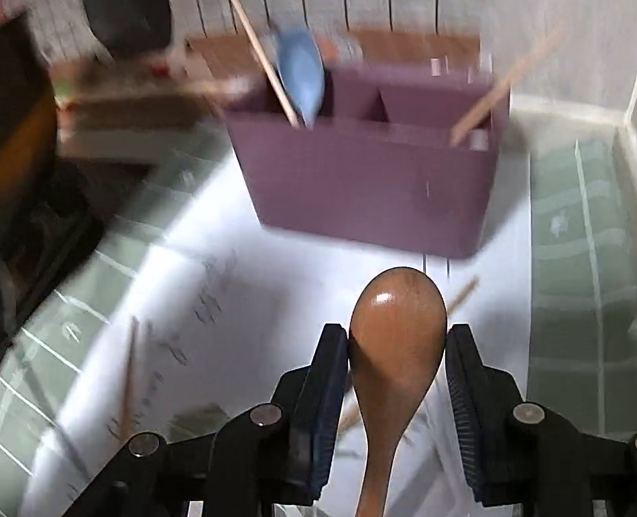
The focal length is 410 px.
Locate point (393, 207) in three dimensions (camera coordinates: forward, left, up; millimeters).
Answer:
(263, -48, 33)

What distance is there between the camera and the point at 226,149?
419 millimetres

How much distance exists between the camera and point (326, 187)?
271 mm

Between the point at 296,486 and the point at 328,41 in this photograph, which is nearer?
the point at 296,486

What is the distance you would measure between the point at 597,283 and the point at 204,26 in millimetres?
430

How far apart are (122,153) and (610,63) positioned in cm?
53.8

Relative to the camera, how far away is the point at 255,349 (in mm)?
264

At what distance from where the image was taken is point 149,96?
461mm

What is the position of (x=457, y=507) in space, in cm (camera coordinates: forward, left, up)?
(17.7, -6.5, -13.1)

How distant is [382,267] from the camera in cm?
28.9

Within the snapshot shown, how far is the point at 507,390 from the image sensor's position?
0.080 m

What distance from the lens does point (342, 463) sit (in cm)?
20.7

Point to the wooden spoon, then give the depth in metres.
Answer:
(396,345), 0.111 metres

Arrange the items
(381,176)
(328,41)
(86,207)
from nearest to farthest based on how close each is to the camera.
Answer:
(381,176), (328,41), (86,207)

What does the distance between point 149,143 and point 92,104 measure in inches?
6.17

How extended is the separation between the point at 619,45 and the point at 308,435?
36.1 centimetres

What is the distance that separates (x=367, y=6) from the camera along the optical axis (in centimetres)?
30.6

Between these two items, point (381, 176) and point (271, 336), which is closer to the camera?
point (381, 176)
